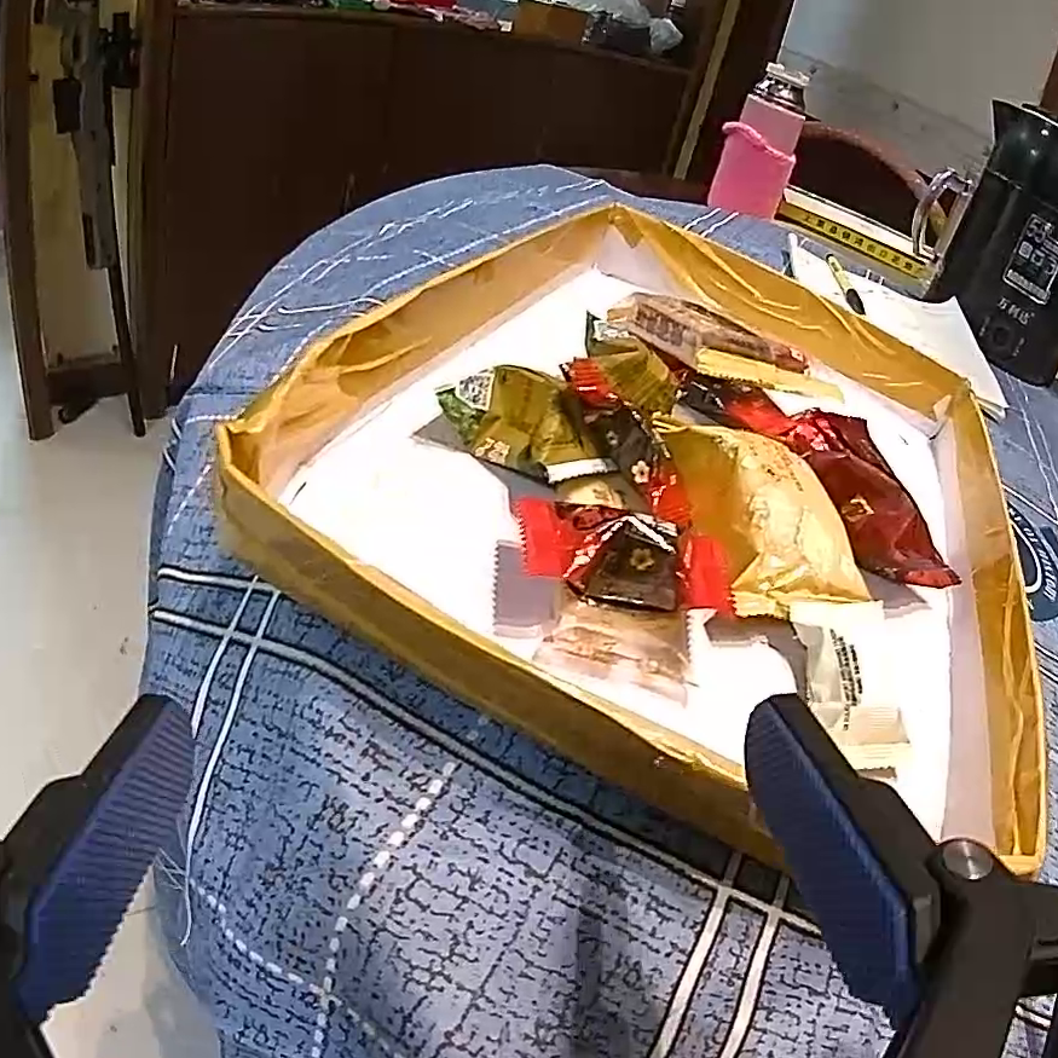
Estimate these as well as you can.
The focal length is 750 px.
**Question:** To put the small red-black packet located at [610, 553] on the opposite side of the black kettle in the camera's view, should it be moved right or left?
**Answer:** right

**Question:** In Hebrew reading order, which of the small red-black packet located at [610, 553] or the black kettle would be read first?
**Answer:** the black kettle

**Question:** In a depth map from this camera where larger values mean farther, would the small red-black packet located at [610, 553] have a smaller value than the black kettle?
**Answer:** yes

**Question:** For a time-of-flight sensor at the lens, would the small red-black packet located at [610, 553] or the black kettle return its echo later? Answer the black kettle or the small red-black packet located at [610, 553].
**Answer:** the black kettle

